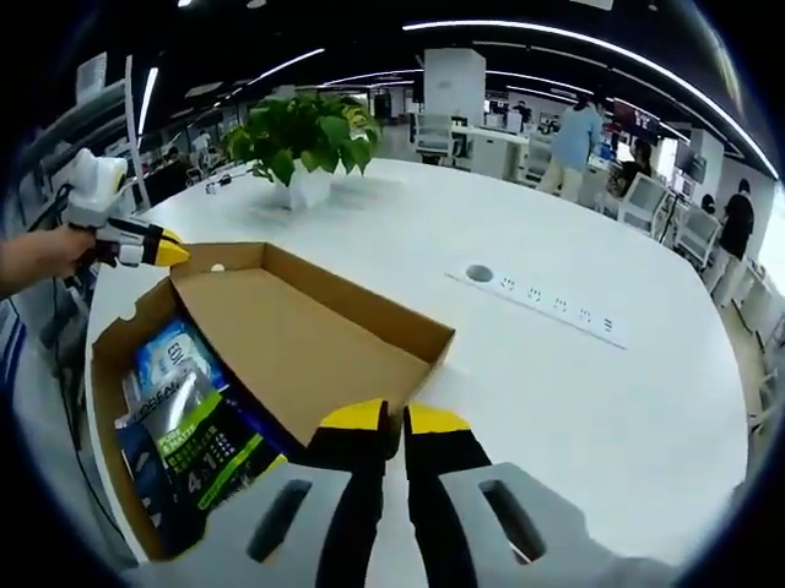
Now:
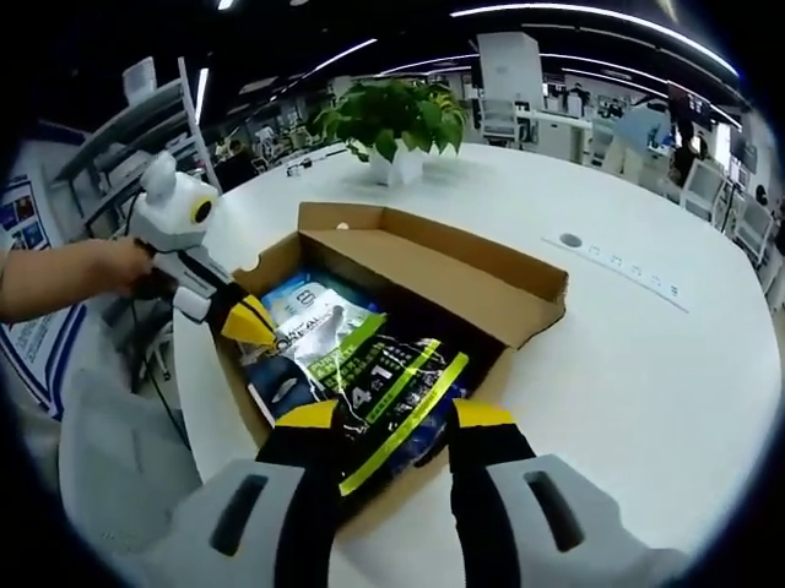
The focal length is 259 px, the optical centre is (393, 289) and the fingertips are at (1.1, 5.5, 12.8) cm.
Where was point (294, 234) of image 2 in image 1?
[166, 280]
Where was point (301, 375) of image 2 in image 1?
[152, 449]
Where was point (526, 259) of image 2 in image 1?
[405, 313]
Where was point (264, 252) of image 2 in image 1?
[139, 300]
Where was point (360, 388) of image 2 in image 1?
[194, 473]
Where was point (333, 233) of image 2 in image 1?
[201, 279]
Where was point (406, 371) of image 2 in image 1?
[230, 464]
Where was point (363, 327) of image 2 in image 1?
[204, 405]
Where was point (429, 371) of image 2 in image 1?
[248, 470]
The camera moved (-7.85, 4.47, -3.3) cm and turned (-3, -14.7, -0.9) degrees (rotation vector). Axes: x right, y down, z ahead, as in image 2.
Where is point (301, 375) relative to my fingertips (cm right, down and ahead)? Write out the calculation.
Match in image 1: (152, 449)
Lens distortion: too large to triangulate
Depth by eye: about 17.8 cm
Right of the camera: about -6.9 cm
Down from the camera: about 6.4 cm
From the fingertips = (right, down, depth) - fingertips = (-6.9, 6.4, 17.8) - (1.1, 5.5, 12.8) = (-8.0, 0.9, 5.0) cm
Is that point where the fingertips would close? no
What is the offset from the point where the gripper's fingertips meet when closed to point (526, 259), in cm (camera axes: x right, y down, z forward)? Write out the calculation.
Match in image 1: (405, 313)
Lens distortion: too large to triangulate
Depth by eye: about 26.7 cm
Right of the camera: about 15.2 cm
Down from the camera: about -3.5 cm
From the fingertips = (right, down, depth) - fingertips = (15.2, -3.5, 26.7) - (1.1, 5.5, 12.8) = (14.1, -9.0, 13.9) cm
Is that point where the fingertips would close? no
